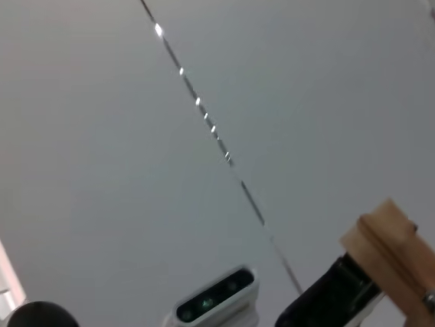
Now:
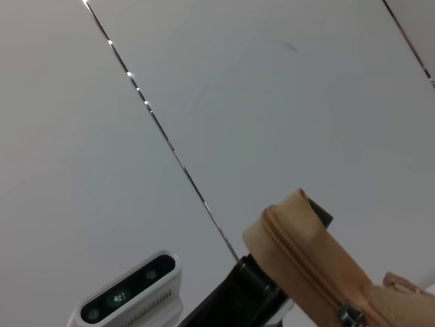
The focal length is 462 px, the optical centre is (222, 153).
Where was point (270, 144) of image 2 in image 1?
[332, 166]
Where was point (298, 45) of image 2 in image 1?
[358, 71]
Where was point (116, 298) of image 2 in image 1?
[204, 303]
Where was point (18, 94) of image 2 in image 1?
[99, 119]
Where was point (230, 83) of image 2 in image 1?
[292, 107]
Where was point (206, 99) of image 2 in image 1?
[269, 123]
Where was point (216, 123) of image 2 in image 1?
[279, 146]
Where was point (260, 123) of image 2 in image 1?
[322, 145]
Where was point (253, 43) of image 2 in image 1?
[314, 70]
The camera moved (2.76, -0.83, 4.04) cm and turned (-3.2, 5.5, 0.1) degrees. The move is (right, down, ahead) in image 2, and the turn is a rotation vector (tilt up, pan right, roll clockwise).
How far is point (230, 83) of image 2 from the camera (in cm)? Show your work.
Match in image 1: (292, 107)
Lens distortion: small
Corrected for the turn = (292, 107) rotated by (3.2, -5.5, -0.1) degrees = (247, 81)
Shift in x = 247 - 230 = 17 px
Pixels from centre = 247 - 222 = 25 px
Depth = (focal length * move right - pixels from centre * move ahead) / shift = (462 * 2.76 - 25 * 4.04) / 17 = (1275.12 - 101) / 17 = 1174.12 / 17 = 69.1 cm
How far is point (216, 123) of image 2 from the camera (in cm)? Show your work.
Match in image 1: (279, 146)
Lens distortion: small
Corrected for the turn = (279, 146) rotated by (3.2, -5.5, -0.1) degrees = (234, 120)
Shift in x = 234 - 216 = 18 px
Pixels from centre = 234 - 222 = 12 px
Depth = (focal length * move right - pixels from centre * move ahead) / shift = (462 * 2.76 - 12 * 4.04) / 18 = (1275.12 - 48.48) / 18 = 1226.64 / 18 = 68.1 cm
